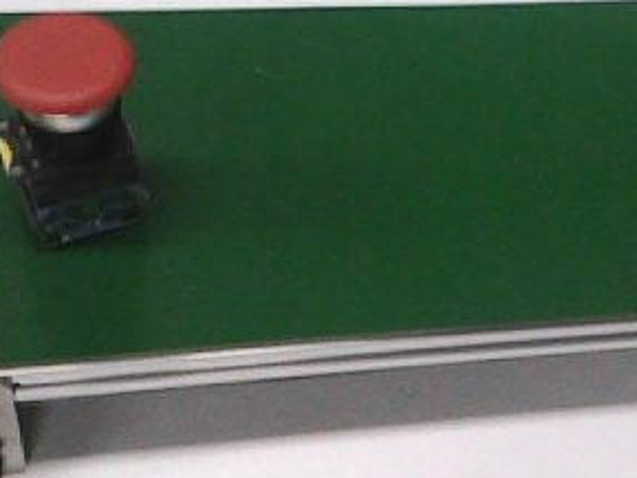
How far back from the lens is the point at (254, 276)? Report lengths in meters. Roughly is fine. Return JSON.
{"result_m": 0.35}

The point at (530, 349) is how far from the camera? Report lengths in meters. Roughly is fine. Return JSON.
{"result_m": 0.36}

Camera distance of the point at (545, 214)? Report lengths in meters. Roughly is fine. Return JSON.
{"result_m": 0.38}

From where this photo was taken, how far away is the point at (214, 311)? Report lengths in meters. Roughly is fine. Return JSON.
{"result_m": 0.35}

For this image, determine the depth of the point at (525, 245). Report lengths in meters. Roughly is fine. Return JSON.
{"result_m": 0.37}

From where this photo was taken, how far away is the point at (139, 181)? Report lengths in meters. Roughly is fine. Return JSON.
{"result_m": 0.34}

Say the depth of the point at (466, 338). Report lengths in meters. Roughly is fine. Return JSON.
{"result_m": 0.35}

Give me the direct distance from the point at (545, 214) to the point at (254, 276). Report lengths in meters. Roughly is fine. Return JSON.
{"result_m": 0.11}

